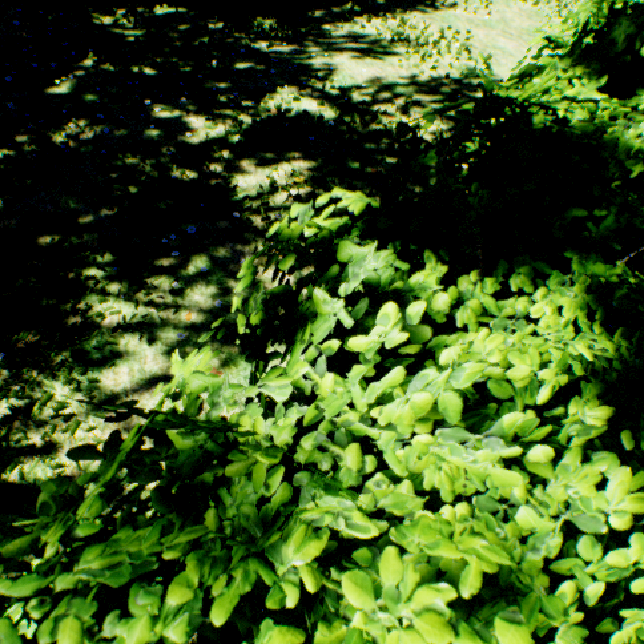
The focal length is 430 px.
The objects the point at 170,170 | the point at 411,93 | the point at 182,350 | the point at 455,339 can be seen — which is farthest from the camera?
the point at 411,93

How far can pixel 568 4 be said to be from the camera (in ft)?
36.2

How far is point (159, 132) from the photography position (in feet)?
19.3

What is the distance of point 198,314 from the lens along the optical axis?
4.07 metres

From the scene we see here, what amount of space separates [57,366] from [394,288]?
10.6 ft

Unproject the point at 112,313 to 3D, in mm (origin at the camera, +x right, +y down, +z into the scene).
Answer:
(-1980, -75, 3886)

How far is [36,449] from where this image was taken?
120 inches

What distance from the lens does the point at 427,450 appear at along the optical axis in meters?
1.01

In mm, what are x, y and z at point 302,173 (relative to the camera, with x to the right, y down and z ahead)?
(-272, -1901, 5707)

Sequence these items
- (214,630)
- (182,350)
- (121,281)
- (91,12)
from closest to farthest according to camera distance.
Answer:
(214,630), (182,350), (121,281), (91,12)

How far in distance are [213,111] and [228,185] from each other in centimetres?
174

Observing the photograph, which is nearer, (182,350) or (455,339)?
(455,339)

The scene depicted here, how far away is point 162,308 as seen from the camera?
13.1ft

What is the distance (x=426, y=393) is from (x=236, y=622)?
2.32 feet

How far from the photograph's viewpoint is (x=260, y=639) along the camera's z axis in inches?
25.4

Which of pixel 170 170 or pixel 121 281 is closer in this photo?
pixel 121 281

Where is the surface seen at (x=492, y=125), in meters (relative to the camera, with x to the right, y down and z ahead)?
(0.83, -0.95, 2.26)

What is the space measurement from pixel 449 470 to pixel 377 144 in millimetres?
6087

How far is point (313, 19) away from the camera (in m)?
8.77

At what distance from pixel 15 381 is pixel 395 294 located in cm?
348

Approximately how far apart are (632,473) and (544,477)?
396 millimetres

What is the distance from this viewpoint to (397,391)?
112 cm

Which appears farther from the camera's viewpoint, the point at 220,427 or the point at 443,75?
the point at 443,75
